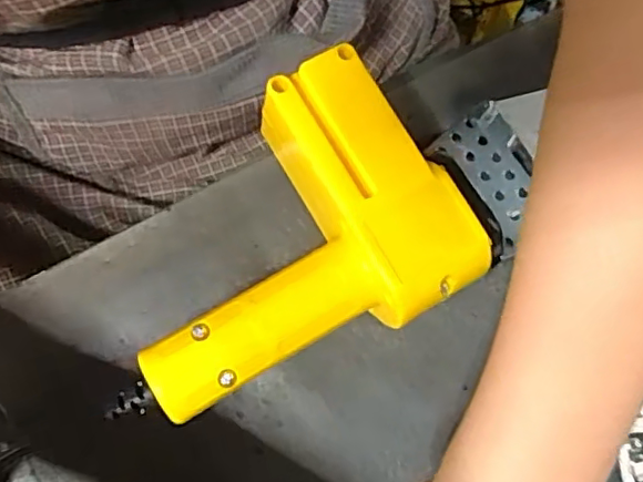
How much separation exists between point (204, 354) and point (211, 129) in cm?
18.7

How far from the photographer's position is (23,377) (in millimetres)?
293

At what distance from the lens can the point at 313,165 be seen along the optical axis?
0.859ft

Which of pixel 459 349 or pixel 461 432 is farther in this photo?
pixel 459 349

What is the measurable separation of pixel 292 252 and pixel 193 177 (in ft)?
0.58

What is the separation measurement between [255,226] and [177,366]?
89mm

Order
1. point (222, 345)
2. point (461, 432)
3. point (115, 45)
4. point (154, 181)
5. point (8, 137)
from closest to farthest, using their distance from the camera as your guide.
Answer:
point (461, 432) < point (222, 345) < point (115, 45) < point (8, 137) < point (154, 181)

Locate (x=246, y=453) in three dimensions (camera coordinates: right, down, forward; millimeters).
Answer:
(-34, 98, 294)

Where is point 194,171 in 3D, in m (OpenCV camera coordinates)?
(-0.090, -0.050, 0.454)

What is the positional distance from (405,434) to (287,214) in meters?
0.12

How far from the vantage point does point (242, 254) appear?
1.008 feet

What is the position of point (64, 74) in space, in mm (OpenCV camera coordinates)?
(-136, -88, 339)

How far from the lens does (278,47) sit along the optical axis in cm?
36.5

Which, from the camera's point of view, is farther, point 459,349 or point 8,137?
point 8,137

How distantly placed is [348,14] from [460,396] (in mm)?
229

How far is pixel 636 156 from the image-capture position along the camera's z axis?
0.18 meters

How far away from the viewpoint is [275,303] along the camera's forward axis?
0.25m

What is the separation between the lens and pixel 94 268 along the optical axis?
1.005 ft

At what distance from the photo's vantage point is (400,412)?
29.9 cm

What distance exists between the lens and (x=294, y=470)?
0.956 ft

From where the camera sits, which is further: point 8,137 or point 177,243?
point 8,137

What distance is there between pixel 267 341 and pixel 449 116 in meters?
0.15

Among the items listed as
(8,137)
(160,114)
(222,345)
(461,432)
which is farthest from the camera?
(8,137)
